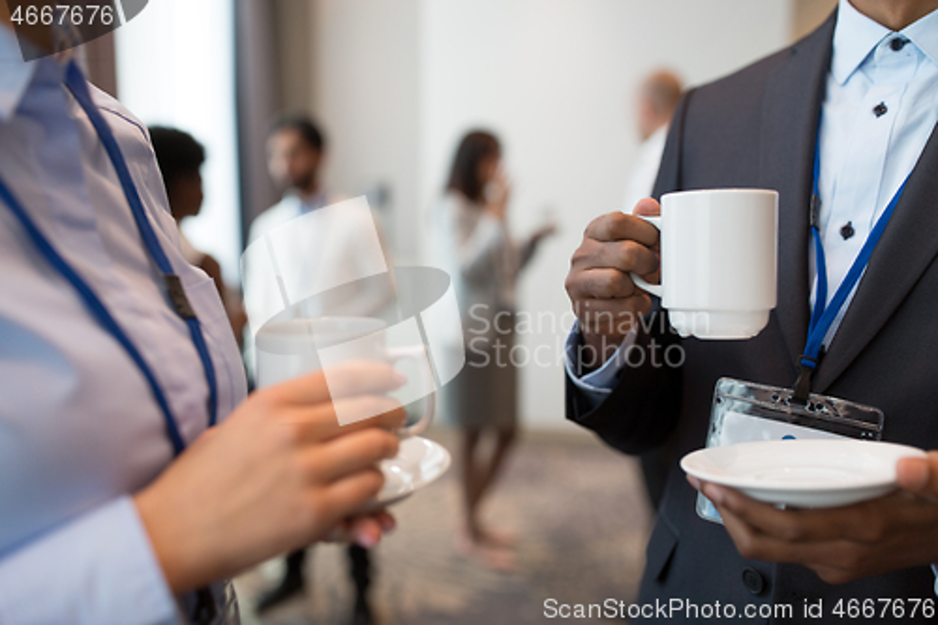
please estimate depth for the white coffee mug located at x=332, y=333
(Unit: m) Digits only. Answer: 0.384
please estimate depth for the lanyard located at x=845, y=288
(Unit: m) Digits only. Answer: 0.563
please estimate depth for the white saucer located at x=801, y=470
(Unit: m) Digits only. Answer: 0.460
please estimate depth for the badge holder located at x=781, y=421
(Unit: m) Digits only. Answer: 0.560
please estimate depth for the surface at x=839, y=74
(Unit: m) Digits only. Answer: 0.630
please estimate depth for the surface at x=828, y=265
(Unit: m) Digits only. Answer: 0.594
